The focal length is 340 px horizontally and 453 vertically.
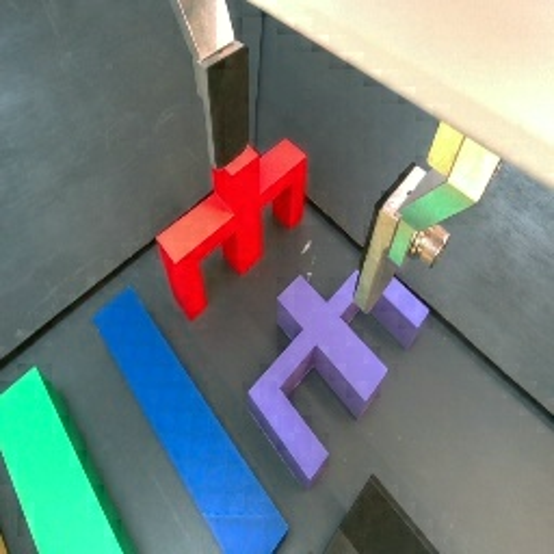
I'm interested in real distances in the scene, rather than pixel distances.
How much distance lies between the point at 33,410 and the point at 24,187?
0.152 meters

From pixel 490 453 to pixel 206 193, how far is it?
335mm

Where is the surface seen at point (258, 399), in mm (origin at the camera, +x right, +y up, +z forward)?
(-9, -69, 261)

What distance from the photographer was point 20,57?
298 millimetres

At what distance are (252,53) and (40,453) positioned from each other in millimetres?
385

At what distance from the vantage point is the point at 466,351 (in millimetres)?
313

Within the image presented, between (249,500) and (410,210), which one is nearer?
(410,210)

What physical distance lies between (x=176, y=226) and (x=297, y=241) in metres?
0.138

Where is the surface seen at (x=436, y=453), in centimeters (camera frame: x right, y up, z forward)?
(13.4, -10.5, 27.2)

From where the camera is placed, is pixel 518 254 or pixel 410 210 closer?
pixel 410 210

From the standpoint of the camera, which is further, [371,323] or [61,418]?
[371,323]

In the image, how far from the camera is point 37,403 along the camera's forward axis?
251 mm

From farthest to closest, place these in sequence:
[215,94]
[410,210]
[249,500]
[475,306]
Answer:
[475,306] → [249,500] → [215,94] → [410,210]

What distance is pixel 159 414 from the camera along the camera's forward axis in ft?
0.814

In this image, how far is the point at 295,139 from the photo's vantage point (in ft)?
1.335

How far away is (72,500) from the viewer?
22.2cm

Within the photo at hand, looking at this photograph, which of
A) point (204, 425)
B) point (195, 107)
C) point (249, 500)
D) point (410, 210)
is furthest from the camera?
point (195, 107)

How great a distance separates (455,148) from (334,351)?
0.637 ft

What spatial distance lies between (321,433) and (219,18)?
0.765 feet

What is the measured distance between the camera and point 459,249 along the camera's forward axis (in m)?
0.311

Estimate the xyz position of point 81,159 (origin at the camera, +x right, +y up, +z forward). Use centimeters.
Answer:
(-18.3, 8.8, 32.6)

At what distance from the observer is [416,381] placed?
30.0 cm

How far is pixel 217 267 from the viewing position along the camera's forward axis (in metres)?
0.357
